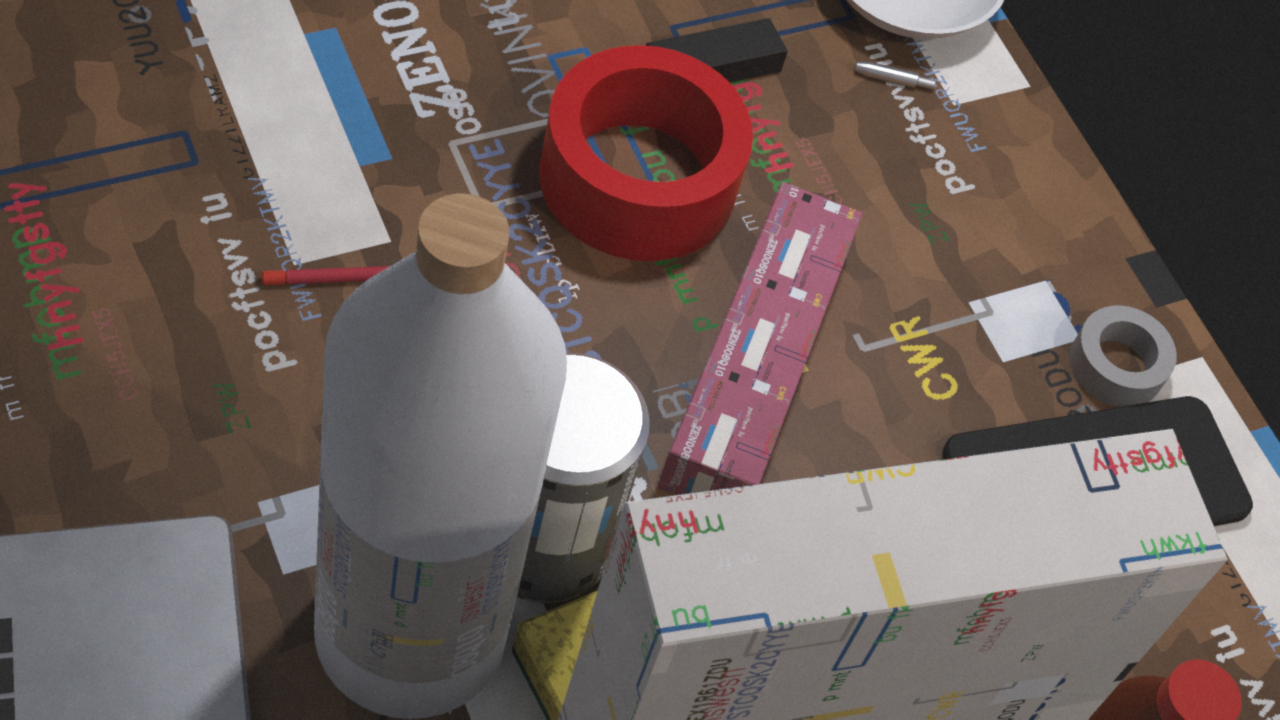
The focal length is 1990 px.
Estimate the distance that separates the bottle at (432, 465) and the surface at (534, 346).
A. 0.177 m B. 0.055 m C. 0.099 m
=> B. 0.055 m
Estimate the distance that separates the surface at (689, 145) and the box at (761, 345).
A. 0.157 m B. 0.071 m
=> A. 0.157 m
Estimate the distance that separates the surface at (1057, 439) and the surface at (699, 627).
A. 0.454 m B. 1.431 m C. 2.543 m D. 0.806 m
=> A. 0.454 m
